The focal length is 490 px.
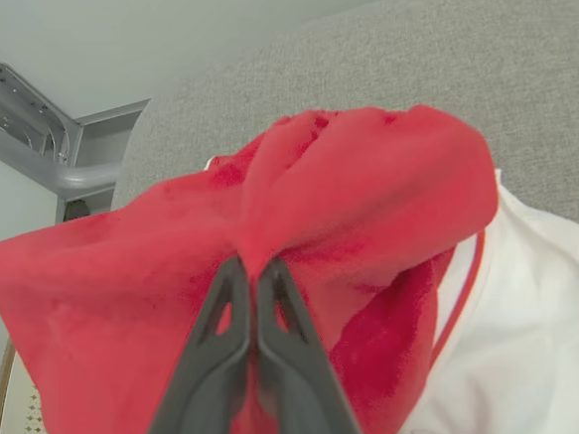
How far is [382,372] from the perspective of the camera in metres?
0.173

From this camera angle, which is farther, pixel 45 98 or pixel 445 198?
pixel 45 98

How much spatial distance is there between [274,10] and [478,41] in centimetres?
40.9

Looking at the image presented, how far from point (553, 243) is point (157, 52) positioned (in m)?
0.630

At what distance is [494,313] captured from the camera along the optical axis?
19.3cm

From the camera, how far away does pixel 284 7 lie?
0.642 meters

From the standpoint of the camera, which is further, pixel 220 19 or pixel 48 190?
pixel 48 190

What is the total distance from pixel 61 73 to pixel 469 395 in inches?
29.38

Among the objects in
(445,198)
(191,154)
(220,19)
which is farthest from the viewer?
(220,19)

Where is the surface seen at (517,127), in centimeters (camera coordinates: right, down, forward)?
(11.5, -4.5, 26.1)

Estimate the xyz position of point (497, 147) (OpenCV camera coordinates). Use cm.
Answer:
(10.4, -3.5, 25.8)

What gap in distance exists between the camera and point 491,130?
0.264 m

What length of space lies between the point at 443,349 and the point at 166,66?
0.648 m

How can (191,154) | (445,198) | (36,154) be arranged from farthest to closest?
(36,154), (191,154), (445,198)

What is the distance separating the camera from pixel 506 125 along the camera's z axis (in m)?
0.263

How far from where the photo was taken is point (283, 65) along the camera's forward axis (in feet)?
1.119

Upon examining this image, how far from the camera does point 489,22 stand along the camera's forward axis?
303mm

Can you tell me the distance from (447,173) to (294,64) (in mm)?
188

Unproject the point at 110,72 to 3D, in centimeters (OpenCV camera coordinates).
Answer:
(-27.4, -22.4, 73.3)

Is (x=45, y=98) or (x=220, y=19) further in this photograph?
(x=45, y=98)

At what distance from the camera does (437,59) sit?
29.9 centimetres

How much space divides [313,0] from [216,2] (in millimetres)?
124

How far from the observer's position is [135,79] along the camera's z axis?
751mm
